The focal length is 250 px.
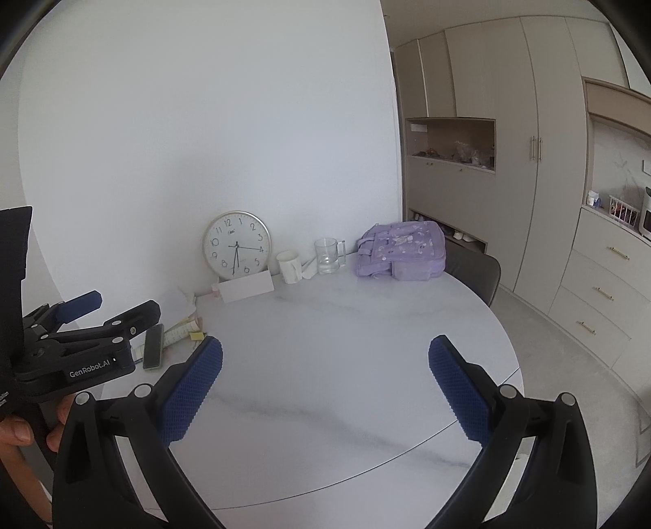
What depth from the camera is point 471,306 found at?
0.690 m

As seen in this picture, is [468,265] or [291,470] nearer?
[291,470]

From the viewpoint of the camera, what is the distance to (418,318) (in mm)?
692

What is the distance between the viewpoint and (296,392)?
52.7 cm

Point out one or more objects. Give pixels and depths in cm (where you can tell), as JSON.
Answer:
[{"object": "round wall clock", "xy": [236, 245], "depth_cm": 86.5}, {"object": "dark phone", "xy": [154, 346], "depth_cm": 63.0}, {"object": "glass mug", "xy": [328, 255]}, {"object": "marble table", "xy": [346, 346], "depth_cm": 63.8}, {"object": "purple backpack", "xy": [401, 250], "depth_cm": 86.9}, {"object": "white box", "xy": [246, 290], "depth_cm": 86.5}]

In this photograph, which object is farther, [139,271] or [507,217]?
[507,217]

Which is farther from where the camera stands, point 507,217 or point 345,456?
point 507,217

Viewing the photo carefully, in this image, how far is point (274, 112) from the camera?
74.0 centimetres

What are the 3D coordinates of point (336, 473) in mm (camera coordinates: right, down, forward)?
(22, 378, 349)

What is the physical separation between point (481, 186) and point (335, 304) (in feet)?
5.952

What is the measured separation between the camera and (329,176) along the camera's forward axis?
3.027 feet

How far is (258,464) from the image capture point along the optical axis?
370 mm

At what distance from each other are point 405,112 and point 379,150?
191.5 cm

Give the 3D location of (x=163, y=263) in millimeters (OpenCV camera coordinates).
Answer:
(-611, -20, 814)

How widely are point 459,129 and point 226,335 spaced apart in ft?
8.383

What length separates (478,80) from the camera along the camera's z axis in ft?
4.275

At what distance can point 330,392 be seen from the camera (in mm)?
520

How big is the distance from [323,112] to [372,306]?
0.713m
